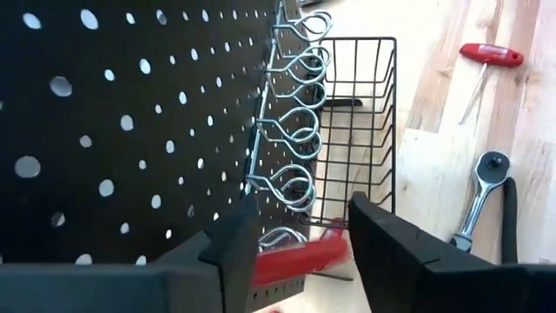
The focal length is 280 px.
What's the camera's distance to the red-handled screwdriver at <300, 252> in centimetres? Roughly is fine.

It's roughly 14 centimetres from the lens.

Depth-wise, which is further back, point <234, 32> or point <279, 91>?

Point <279, 91> is the more distant one.

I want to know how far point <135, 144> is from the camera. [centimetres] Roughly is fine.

Around 11 centimetres.

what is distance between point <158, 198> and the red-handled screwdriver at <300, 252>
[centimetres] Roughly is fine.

I get 7 centimetres.

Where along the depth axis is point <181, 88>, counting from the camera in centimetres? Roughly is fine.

Close to 13 centimetres.

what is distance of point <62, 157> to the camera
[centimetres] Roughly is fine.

It's 8 centimetres away.

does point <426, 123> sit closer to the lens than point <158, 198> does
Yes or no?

no

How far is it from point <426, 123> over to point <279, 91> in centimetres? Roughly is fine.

Roughly 27 centimetres in a straight line.

